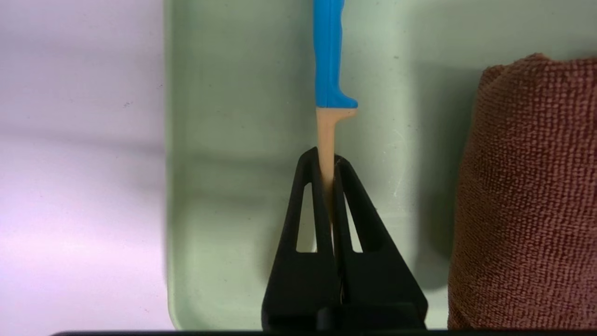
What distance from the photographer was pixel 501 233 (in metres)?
0.098

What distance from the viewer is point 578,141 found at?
0.077m

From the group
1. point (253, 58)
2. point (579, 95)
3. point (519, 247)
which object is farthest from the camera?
point (253, 58)

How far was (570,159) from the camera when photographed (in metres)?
0.079

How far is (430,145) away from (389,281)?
0.077 metres

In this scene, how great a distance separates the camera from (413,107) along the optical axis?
0.410ft

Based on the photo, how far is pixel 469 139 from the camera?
0.106 meters

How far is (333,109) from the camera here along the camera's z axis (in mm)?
116

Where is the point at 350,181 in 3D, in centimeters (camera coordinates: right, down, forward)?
(1.9, 0.4, 11.0)

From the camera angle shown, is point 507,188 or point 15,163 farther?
point 15,163

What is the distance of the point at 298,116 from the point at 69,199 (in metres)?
0.110

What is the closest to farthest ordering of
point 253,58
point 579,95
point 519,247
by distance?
point 579,95 < point 519,247 < point 253,58

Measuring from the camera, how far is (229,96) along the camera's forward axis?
0.120m

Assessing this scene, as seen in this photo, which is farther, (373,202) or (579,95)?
(373,202)

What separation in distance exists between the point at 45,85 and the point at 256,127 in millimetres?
85

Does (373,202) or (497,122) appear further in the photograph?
(373,202)

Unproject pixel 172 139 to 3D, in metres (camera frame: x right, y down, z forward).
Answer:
(-0.053, -0.013, 0.128)

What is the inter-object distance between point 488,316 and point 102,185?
0.166 meters

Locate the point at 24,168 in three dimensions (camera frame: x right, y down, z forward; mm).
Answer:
(-119, -1, 129)

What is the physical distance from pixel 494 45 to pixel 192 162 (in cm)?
13.2

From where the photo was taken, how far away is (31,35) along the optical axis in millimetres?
112

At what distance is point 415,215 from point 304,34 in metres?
0.095

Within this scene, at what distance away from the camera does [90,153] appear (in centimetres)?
12.8
